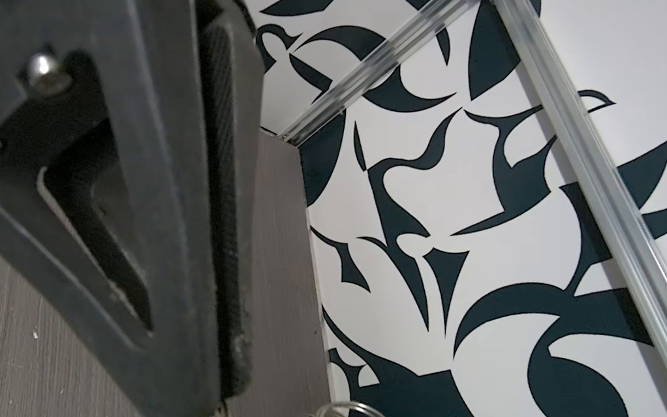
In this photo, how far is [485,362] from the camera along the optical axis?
0.608 meters

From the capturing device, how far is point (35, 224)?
0.083 m

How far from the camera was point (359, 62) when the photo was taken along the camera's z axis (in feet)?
2.779

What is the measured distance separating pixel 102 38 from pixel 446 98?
2.363 ft

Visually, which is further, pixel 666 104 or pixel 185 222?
pixel 666 104

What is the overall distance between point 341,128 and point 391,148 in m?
0.133

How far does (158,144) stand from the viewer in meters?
0.073

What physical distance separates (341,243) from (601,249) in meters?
0.365

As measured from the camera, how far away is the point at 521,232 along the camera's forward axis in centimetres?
62.8

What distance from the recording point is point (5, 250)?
80mm

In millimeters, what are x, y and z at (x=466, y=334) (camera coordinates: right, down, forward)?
(165, 159, 632)

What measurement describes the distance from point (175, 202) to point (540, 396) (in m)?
0.586

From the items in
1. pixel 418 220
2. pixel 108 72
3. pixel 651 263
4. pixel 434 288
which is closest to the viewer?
pixel 108 72

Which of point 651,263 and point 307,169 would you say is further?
point 307,169

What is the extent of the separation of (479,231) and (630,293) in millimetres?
180

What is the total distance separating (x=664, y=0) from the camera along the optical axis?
1.973 feet

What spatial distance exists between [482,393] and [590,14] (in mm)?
454

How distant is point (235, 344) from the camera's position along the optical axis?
0.093m

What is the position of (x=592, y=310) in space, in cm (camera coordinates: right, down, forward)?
(26.9, 10.7, 55.7)

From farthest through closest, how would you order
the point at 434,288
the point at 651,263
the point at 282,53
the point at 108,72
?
the point at 282,53 → the point at 434,288 → the point at 651,263 → the point at 108,72

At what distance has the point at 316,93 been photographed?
2.897 feet

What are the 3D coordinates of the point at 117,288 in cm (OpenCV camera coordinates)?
(-4.8, 1.7, 8.9)

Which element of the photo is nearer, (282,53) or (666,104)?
(666,104)
